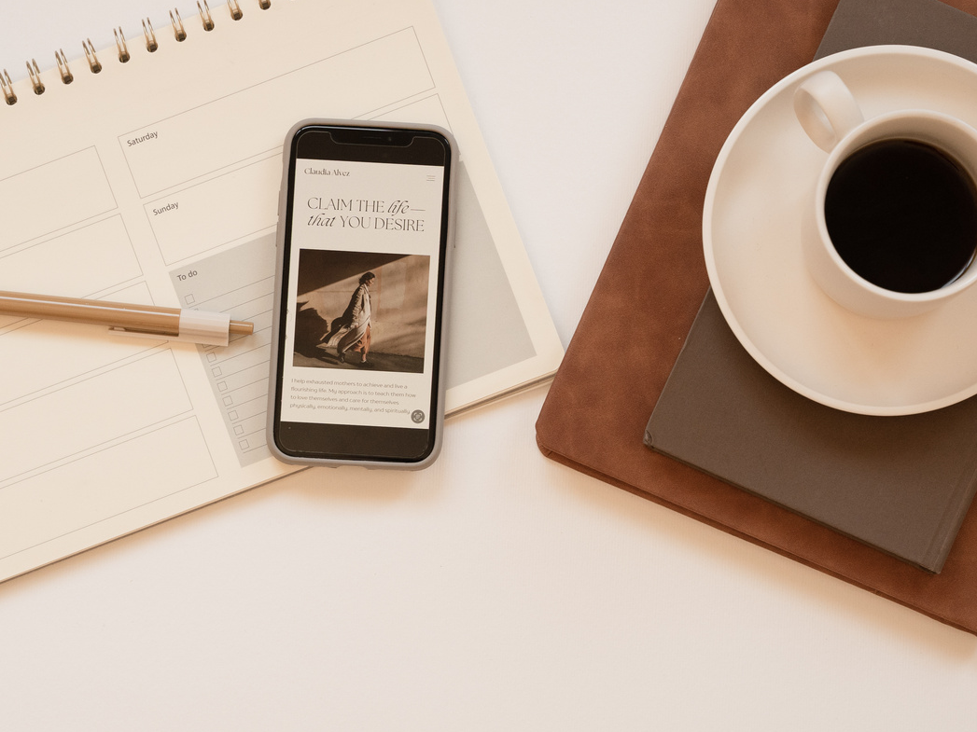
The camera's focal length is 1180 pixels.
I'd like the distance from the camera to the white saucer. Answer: Around 18.9 inches
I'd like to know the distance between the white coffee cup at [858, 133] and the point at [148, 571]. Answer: Around 13.5 inches
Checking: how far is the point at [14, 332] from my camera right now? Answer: Around 20.9 inches
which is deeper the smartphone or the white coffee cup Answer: The smartphone
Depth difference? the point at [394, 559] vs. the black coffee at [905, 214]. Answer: Around 2.8 inches
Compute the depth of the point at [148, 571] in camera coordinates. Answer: Around 21.0 inches
